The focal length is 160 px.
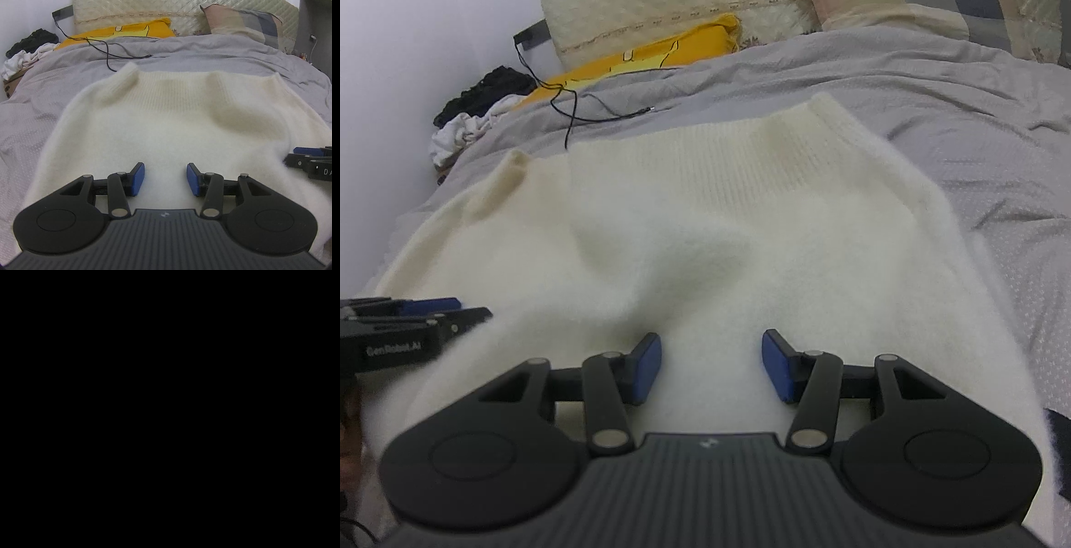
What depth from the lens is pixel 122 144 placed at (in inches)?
6.79

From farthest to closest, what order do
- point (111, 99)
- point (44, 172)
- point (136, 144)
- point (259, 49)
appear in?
1. point (259, 49)
2. point (111, 99)
3. point (136, 144)
4. point (44, 172)

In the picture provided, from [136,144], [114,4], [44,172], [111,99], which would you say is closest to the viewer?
[44,172]

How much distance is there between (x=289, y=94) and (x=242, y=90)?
134 millimetres

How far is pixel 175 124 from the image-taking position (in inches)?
8.00

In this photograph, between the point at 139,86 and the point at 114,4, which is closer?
the point at 139,86

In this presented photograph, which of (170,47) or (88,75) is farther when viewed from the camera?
(170,47)

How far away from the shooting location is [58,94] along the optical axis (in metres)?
0.308

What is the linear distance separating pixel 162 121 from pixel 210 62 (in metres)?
0.360

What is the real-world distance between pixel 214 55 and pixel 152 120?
17.00 inches

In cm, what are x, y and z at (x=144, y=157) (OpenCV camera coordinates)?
(-2.2, 2.9, 16.5)

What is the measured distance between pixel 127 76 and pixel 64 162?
0.159 metres

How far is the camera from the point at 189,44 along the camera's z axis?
1.675 feet

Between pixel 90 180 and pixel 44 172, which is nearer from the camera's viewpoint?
pixel 90 180

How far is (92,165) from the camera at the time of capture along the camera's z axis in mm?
146

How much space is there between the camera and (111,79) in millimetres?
219

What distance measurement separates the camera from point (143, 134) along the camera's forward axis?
0.188 meters

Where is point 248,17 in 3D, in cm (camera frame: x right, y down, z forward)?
(53.6, -72.3, 68.2)

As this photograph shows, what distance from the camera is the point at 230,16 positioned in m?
0.666

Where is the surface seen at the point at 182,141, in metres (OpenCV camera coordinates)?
(0.021, 0.012, 0.184)

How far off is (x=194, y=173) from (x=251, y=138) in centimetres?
10.6

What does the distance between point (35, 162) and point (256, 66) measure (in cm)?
66.2

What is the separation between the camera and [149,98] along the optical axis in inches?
8.98
